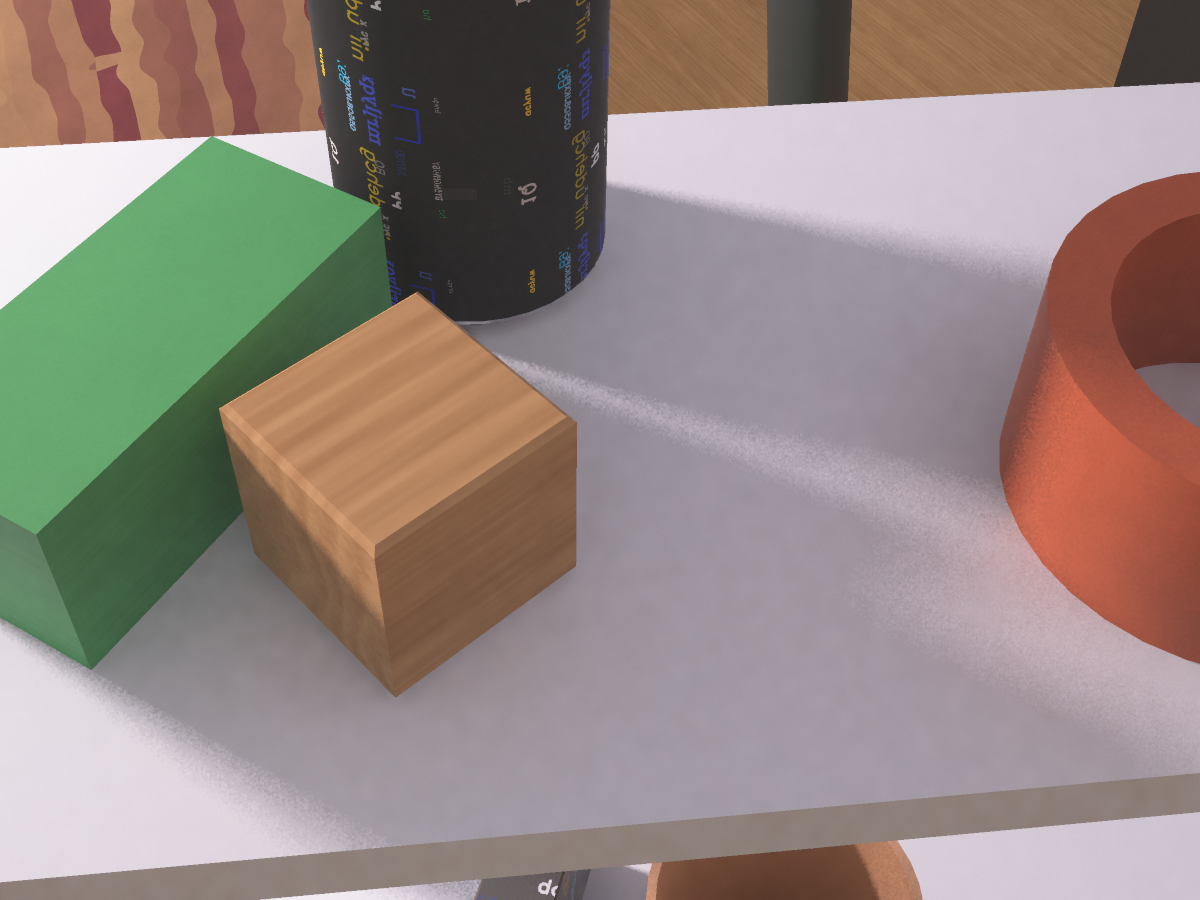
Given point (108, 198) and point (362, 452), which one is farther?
point (108, 198)

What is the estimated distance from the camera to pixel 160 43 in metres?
1.452

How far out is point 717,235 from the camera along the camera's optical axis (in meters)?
0.409

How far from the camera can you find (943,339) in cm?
38.5

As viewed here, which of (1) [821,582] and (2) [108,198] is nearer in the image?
(1) [821,582]

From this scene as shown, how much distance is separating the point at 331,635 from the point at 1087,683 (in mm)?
153

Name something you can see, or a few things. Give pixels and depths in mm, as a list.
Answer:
- cube (406,488): 290 mm

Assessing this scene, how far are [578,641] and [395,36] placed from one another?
0.128 m

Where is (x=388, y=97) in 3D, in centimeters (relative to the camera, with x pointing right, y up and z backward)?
(-4.4, 7.4, -33.4)

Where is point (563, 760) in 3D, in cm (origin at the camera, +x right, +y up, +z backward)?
(-0.7, -6.0, -30.9)

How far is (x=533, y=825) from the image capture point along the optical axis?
0.983 feet

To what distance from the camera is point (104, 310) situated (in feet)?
1.066

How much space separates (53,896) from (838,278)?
22.8cm

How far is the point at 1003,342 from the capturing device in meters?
0.385

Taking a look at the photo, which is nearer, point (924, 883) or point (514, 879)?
point (514, 879)

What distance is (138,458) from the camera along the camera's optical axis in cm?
30.5

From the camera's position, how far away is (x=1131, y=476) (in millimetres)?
305

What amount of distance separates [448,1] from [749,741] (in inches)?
6.15
